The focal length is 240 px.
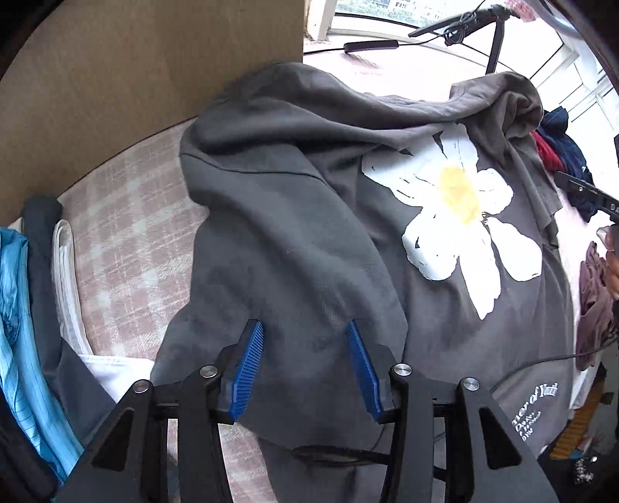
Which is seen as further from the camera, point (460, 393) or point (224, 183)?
point (224, 183)

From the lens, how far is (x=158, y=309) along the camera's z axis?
0.116 metres

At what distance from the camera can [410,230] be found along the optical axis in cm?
13.1

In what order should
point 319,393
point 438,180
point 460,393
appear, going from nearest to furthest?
point 460,393 → point 319,393 → point 438,180

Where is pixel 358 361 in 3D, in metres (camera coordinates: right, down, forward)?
(0.020, 0.039, 0.085)

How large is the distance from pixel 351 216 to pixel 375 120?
0.083 meters

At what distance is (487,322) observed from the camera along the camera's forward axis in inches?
4.82

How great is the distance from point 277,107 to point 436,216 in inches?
4.93

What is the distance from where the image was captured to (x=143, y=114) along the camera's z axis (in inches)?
5.23

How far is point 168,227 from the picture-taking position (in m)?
0.126

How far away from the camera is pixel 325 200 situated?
0.122 meters

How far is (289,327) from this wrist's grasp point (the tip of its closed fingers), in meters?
0.024

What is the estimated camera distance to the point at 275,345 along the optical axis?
0.352 feet

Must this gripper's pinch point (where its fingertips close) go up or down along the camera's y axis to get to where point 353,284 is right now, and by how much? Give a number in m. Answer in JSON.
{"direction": "up", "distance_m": 0.024}

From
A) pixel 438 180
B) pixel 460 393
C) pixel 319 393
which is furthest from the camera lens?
pixel 438 180

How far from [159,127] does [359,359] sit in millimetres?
216

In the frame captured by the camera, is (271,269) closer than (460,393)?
No

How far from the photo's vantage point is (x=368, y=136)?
13.4 cm

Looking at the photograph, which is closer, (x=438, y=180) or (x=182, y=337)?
(x=182, y=337)

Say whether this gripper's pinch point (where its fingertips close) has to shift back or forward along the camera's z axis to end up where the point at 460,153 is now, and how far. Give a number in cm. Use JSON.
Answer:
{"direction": "forward", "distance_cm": 2.6}

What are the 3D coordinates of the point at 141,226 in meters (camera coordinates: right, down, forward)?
(-0.107, -0.023, 0.124)

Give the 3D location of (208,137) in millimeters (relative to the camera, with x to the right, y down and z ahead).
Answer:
(-63, -79, 127)

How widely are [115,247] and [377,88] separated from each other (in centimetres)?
24.5

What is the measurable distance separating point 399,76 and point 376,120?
0.345ft

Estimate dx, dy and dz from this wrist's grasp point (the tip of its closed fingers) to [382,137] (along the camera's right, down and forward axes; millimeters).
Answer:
(50, -117, 6)

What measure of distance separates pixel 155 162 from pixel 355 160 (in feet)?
0.464

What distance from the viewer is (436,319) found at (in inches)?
4.73
